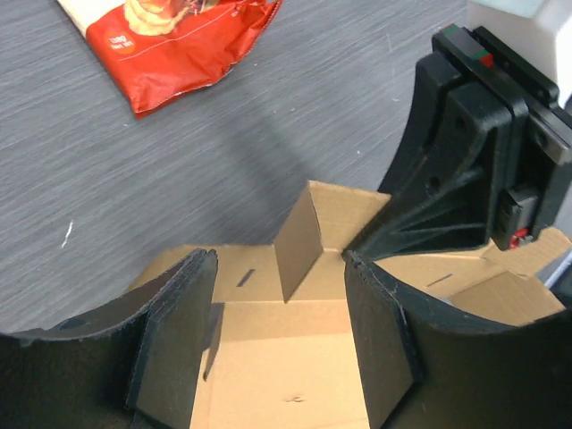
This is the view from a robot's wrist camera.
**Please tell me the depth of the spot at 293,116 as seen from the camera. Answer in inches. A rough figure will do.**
~15 inches

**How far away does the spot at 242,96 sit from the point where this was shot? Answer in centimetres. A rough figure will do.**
~38 centimetres

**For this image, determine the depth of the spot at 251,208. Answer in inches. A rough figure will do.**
~14 inches

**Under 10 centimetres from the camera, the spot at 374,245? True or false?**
false

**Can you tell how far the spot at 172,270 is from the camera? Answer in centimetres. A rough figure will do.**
~12 centimetres

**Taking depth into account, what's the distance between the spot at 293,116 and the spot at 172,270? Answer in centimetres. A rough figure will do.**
~31 centimetres

